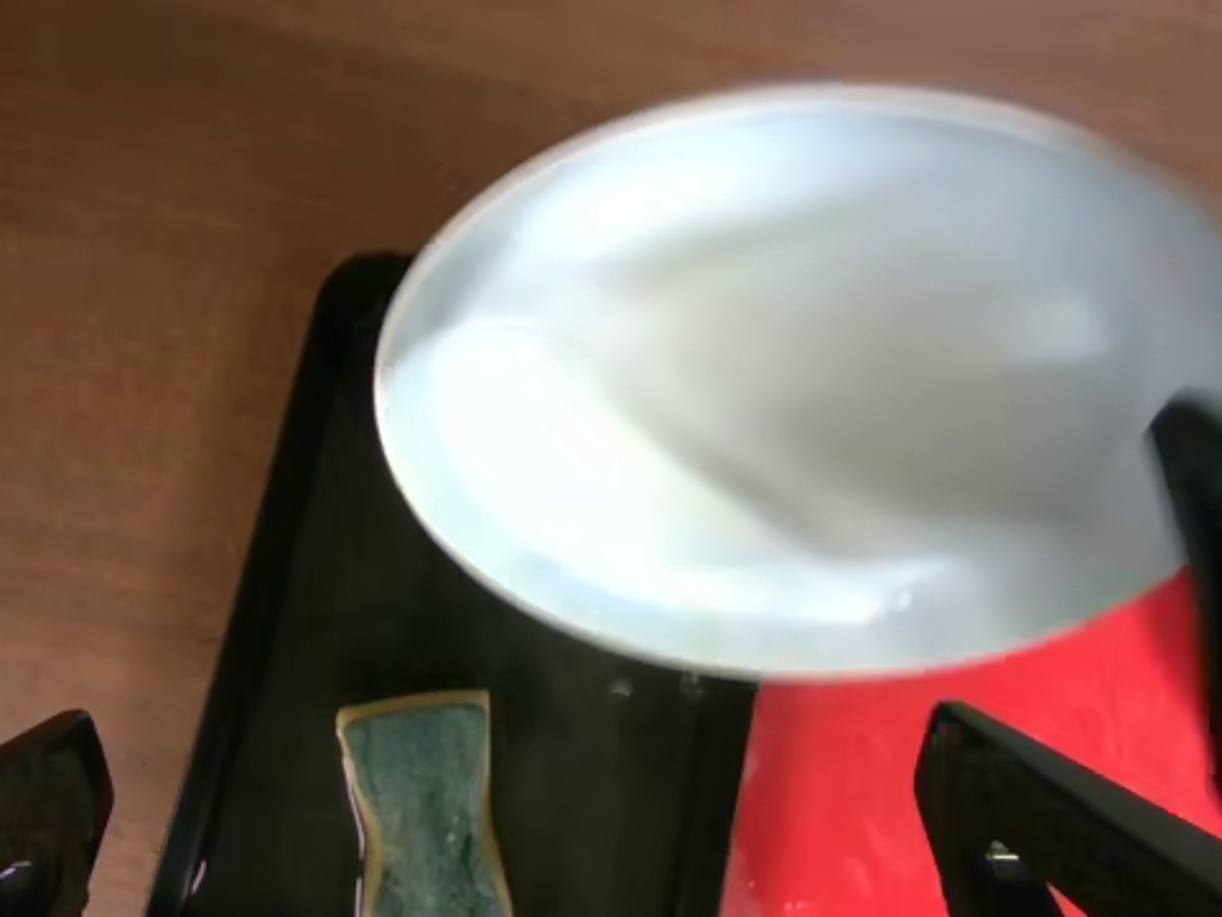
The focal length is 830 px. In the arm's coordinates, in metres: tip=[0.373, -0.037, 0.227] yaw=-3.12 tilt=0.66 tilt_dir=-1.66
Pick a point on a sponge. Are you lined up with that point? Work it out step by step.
Sponge: pixel (423, 813)
Going straight down, the gripper lands at: (463, 666)
Offset right in the image ~ -0.013 m
Offset up in the image ~ -0.050 m
Image right, in the arm's axes = (cos(yaw), sin(yaw)) = (cos(-3.12), sin(-3.12)) = (-1.000, -0.022)
Image up, in the arm's axes = (-sin(yaw), cos(yaw)) = (0.022, -1.000)
Move = offset right * image right + offset up * image up = -0.013 * (-1.000, -0.022) + (-0.050) * (0.022, -1.000) = (0.012, 0.050) m
Target = tip + move = (0.373, -0.037) + (0.012, 0.050) = (0.385, 0.013) m
Length of the move = sqrt(0.012**2 + 0.050**2) = 0.051 m
Lined up (within 0.02 m)? 0.051 >= 0.02, so no
